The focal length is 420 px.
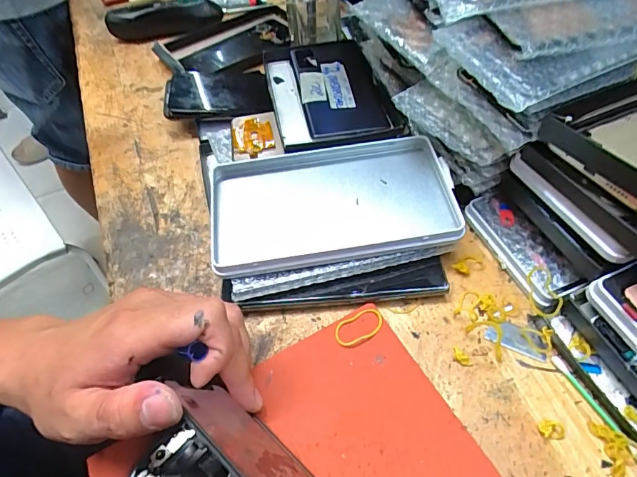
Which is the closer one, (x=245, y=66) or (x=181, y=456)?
(x=181, y=456)

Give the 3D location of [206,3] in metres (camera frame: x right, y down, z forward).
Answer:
(-0.139, -0.292, 0.525)

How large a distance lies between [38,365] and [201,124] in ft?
0.904

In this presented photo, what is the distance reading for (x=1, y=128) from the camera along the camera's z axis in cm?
151.2

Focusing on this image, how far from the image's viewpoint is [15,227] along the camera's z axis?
0.753m

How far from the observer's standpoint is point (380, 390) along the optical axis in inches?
10.47

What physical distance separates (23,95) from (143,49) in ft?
1.020

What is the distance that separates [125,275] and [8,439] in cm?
20.8

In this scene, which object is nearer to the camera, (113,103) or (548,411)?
(548,411)

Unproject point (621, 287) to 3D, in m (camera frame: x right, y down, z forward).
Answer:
(0.181, 0.029, 0.251)

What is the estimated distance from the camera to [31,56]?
62.2 centimetres

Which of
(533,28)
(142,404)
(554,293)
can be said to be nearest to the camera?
(142,404)

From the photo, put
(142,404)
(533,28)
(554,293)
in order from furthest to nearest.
(554,293), (533,28), (142,404)

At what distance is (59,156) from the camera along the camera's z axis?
32.89 inches

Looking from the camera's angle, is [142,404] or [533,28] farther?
[533,28]

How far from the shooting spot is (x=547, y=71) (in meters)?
0.238

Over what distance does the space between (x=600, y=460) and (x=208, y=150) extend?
378mm

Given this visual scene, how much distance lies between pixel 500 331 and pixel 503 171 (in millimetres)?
114

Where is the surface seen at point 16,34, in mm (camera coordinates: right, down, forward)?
(-428, -288, 597)

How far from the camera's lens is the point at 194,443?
25.3 centimetres

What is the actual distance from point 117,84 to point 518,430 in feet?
1.698

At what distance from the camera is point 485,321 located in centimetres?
29.4

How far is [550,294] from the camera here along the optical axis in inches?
11.36
